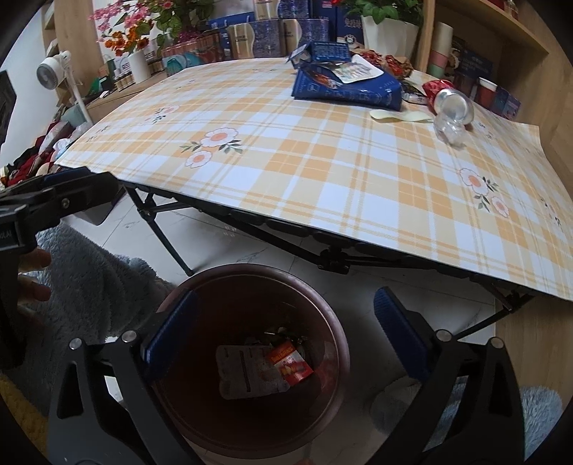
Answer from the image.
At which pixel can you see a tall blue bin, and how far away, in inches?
no tall blue bin in this image
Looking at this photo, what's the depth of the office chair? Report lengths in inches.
not in view
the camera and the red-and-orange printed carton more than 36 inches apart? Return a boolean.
false
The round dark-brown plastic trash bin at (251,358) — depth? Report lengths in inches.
14.4 inches
